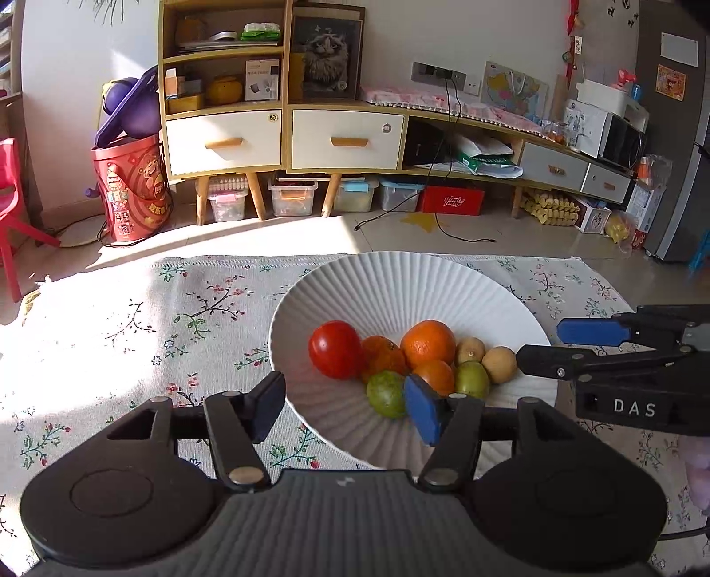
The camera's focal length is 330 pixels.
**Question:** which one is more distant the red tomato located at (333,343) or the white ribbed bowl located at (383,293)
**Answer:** The white ribbed bowl.

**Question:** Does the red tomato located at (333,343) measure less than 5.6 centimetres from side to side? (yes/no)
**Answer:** Yes.

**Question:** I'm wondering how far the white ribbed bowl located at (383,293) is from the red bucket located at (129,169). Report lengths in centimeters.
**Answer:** About 99.1 centimetres.

